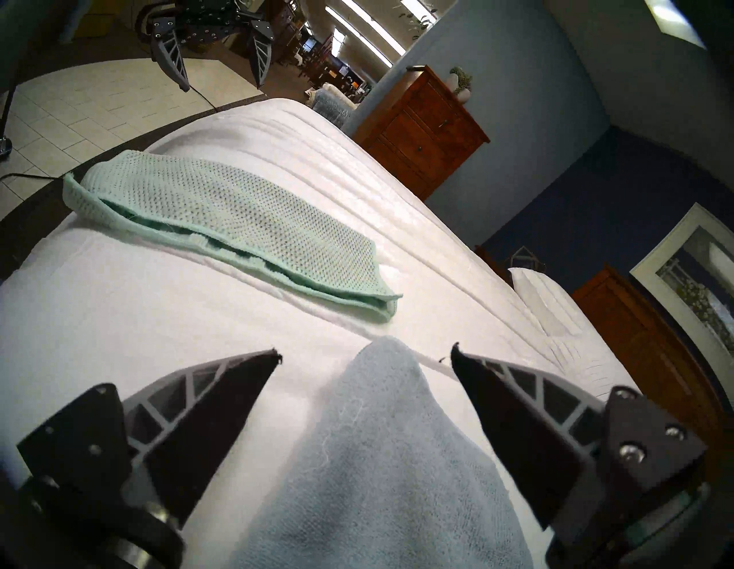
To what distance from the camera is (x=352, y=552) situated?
0.282 feet

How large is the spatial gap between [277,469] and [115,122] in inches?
79.32

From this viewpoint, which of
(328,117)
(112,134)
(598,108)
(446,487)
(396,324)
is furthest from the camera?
(328,117)

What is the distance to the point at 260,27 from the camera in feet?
0.933

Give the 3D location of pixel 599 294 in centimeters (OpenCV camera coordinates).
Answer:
(155.7, 10.6, 163.4)

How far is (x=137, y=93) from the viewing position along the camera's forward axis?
1.573 meters

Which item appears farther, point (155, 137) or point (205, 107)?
point (205, 107)

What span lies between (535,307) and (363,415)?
4.757 feet

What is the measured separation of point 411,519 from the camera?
4.16 inches

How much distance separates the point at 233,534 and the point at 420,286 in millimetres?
339

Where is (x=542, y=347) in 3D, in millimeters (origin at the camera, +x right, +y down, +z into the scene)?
(553, 213, 807)

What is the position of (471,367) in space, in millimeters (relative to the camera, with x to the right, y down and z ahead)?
(38, 32, 95)

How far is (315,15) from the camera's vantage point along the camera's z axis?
4027 mm

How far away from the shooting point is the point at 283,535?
84 millimetres

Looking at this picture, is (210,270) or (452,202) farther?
(452,202)

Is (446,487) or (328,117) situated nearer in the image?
(446,487)

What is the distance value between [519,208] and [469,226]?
0.546 metres

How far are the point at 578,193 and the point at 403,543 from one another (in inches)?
116.55

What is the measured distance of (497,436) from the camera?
0.254 ft

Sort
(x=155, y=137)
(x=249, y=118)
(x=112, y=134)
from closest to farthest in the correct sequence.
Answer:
(x=249, y=118)
(x=112, y=134)
(x=155, y=137)

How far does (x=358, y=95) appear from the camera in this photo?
15.497 ft

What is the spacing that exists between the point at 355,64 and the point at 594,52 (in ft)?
13.010

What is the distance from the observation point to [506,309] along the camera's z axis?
754 millimetres
